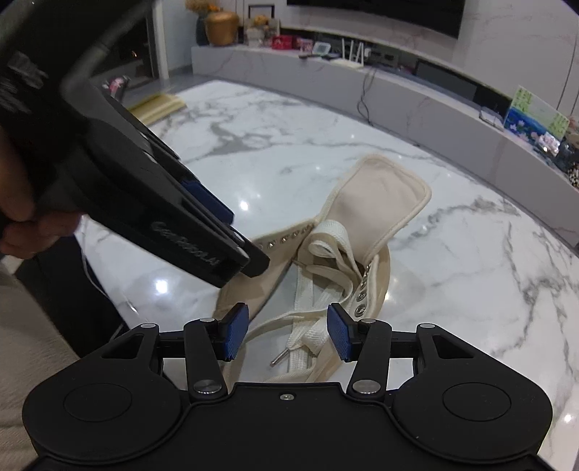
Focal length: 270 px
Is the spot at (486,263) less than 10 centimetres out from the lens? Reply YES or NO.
NO.
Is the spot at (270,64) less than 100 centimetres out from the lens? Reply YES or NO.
NO.
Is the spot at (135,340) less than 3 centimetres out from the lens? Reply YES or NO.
NO.
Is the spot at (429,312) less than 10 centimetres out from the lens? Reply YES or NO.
NO.
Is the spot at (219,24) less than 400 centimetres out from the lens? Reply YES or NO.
YES.
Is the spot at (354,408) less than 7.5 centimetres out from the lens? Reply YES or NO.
YES.
